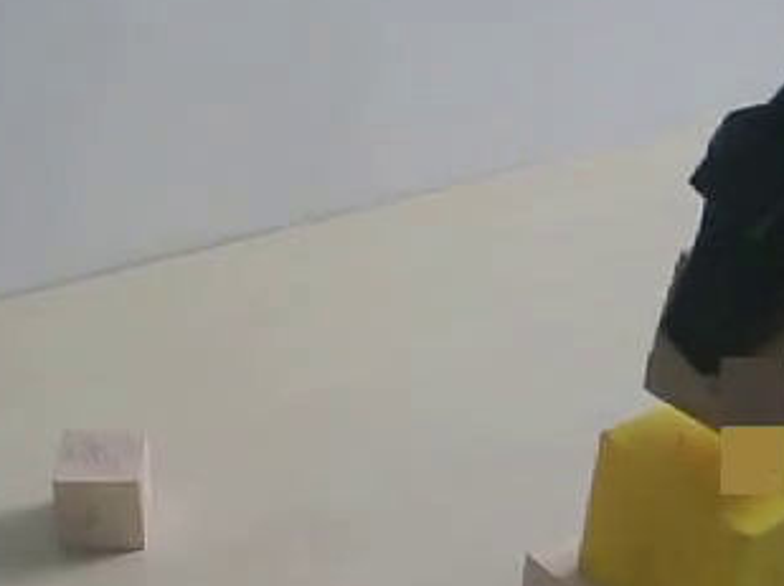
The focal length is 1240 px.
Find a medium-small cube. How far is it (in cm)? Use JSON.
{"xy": [105, 465], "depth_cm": 56.0}
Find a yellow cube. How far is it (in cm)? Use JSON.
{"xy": [724, 574], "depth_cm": 37.5}
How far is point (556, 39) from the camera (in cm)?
85.4
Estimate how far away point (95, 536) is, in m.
0.570
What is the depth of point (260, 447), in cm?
63.2
